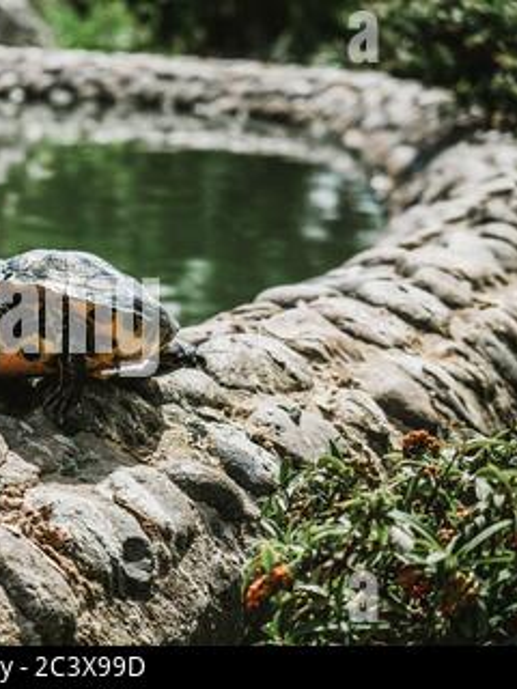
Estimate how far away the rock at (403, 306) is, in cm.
467.6
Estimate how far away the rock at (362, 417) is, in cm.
391.6
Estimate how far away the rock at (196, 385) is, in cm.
374.3
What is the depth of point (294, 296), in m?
4.754
